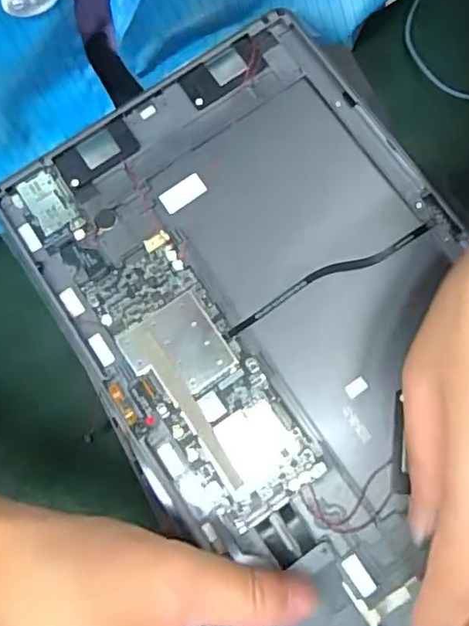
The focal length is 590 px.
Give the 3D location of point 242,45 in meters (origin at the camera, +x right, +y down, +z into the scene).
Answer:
(0.004, -0.128, 0.270)

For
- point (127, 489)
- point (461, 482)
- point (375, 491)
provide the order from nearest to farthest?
point (461, 482), point (375, 491), point (127, 489)

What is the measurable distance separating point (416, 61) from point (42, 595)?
0.31m

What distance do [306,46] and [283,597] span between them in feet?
0.77

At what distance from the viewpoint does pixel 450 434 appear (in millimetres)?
167

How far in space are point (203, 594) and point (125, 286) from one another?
0.410 ft

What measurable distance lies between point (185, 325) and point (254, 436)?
0.06 metres

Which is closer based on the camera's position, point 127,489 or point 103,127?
point 103,127

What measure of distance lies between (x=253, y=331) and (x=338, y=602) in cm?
11.0

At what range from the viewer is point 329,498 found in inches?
9.55

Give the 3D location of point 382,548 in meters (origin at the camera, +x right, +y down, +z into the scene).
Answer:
(0.059, 0.092, 0.238)

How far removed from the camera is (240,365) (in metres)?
0.25

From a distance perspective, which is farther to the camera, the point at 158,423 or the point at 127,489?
the point at 127,489

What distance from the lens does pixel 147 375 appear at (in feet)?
0.84

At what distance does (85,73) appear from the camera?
258 millimetres

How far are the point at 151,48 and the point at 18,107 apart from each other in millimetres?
63

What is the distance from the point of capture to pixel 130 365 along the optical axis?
0.26m

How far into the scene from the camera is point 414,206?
25.4 centimetres

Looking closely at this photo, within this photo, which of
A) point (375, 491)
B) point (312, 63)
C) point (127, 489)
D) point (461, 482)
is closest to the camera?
point (461, 482)

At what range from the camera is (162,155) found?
0.27 meters

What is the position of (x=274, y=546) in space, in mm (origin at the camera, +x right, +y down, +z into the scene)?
(17, 92, 242)

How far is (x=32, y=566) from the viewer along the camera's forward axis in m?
0.20
